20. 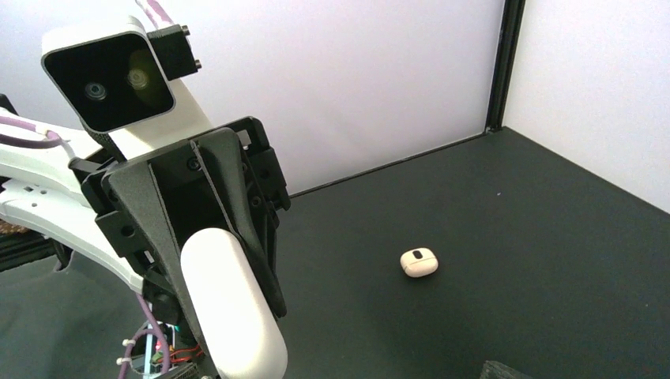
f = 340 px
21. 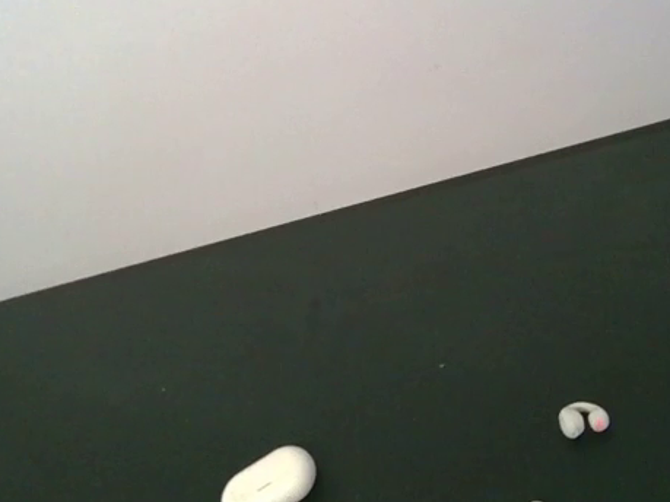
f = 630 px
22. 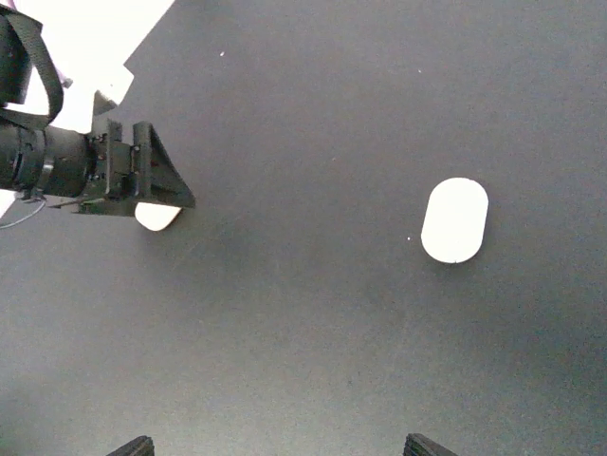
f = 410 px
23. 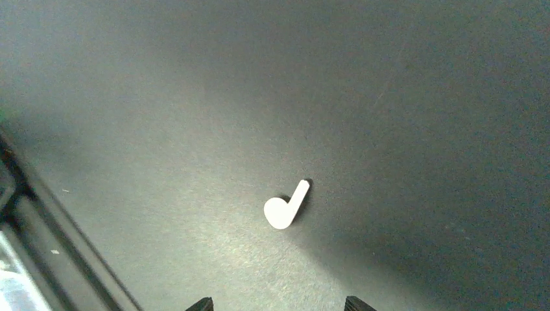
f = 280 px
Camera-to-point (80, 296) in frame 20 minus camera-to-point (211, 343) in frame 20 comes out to 46.4 centimeters.
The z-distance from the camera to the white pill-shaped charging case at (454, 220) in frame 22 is 30.5 centimeters.
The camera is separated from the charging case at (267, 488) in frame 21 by 41.3 centimeters.
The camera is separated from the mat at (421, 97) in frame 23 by 15.8 centimeters.
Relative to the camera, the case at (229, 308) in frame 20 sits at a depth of 11.4 centimeters.
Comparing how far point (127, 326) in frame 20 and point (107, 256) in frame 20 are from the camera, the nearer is point (107, 256) in frame 20.
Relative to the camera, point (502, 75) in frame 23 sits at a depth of 14.7 centimeters.
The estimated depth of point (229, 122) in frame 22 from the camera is 46.8 centimeters.
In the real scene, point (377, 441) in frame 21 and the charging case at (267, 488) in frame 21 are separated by 7.9 centimeters, point to point.
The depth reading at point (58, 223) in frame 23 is 22.3 centimeters.
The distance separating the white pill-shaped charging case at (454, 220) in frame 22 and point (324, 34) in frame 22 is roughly 30.0 centimeters.
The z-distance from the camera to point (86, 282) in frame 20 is 60.1 centimeters.
